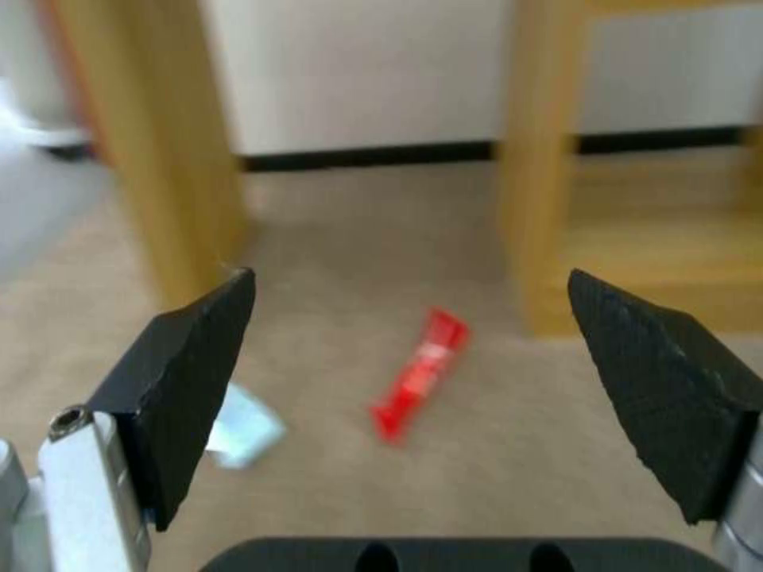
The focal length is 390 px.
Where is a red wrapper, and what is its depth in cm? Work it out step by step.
Pixel: (420, 371)
Opposite edges: (382, 437), (454, 316)
Apparent size = sqrt((454 - 382)^2 + (437 - 316)^2) = 141 px
Actual size ≈ 22.5 cm
Depth = focal length * actual size / apparent size = 390 * 22.5 / 141 = 62.2 cm
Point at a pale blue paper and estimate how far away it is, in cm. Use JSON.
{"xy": [242, 425], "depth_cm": 60.0}
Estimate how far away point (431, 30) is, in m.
1.09
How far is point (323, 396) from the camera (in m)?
0.65
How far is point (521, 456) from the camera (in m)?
0.54
